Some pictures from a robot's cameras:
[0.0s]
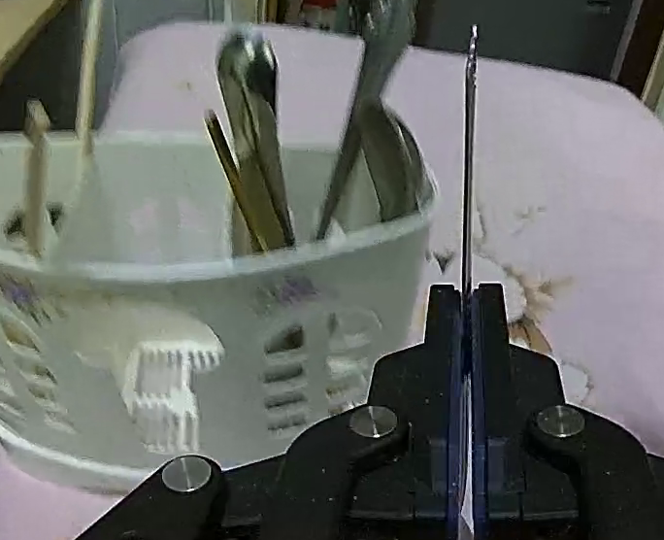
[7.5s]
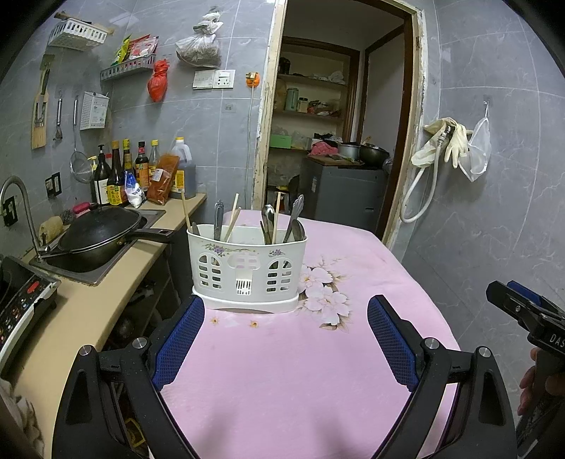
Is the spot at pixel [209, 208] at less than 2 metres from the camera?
yes
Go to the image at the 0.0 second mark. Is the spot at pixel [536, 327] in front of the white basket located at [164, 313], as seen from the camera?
no
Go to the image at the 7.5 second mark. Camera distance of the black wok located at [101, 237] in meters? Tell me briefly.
0.426 metres.
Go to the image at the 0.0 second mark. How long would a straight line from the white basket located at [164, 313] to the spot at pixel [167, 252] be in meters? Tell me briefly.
About 0.082 metres, straight-line.
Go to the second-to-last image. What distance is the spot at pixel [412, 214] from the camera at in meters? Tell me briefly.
Roughly 0.180 metres.
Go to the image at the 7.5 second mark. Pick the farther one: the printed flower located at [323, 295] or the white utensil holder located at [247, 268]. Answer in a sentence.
That's the printed flower.
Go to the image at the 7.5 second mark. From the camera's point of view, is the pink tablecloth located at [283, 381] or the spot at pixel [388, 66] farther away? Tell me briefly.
Looks like the spot at pixel [388, 66].
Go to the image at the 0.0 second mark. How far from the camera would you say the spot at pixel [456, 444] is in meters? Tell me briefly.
Looks like 0.083 metres.
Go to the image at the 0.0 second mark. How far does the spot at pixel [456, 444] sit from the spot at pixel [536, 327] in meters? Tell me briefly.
Straight line: 0.248 metres.
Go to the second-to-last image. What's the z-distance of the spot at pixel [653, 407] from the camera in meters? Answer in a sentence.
I'd estimate 0.272 metres.
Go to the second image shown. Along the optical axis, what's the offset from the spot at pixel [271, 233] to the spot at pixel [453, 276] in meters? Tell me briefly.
Just about 0.351 metres.
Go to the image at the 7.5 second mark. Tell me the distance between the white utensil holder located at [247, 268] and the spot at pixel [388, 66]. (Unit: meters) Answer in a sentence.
That's roughly 1.812 metres.
